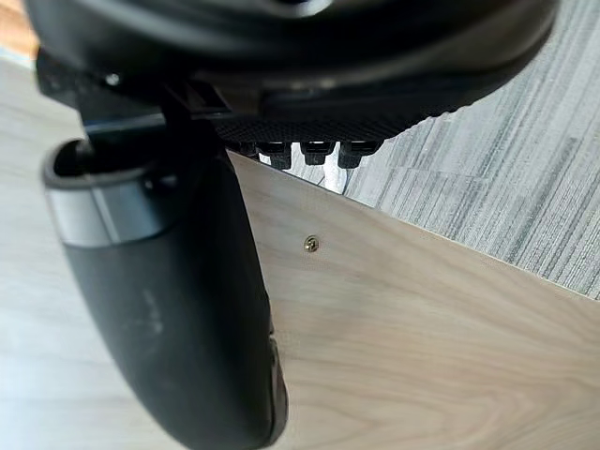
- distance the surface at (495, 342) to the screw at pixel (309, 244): 18.5 cm.
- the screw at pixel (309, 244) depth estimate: 14.0 cm.
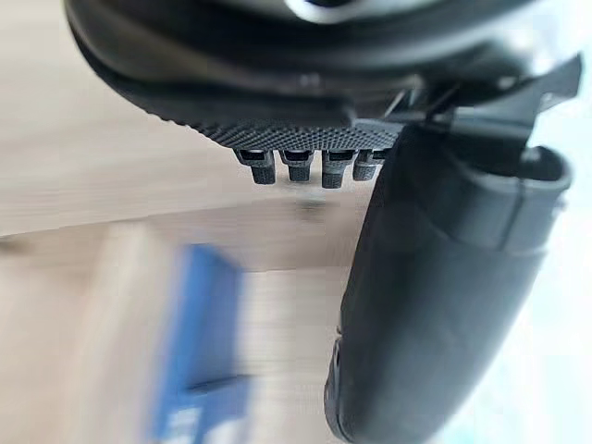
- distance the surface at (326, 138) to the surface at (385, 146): 1.6 cm.
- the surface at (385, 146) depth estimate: 7.6 cm.
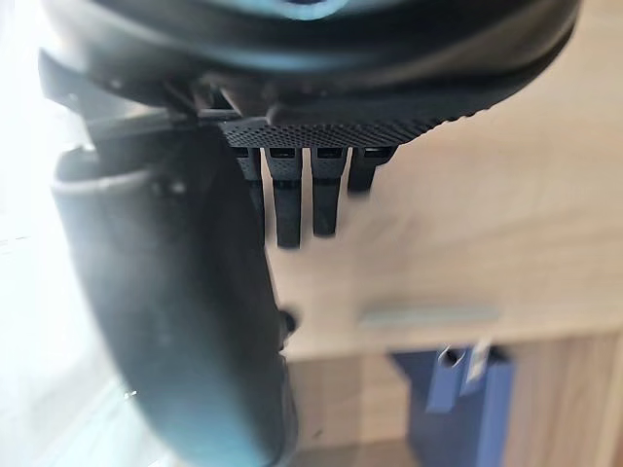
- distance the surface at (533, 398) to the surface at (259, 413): 42.5 cm.
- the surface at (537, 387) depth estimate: 34.7 cm.
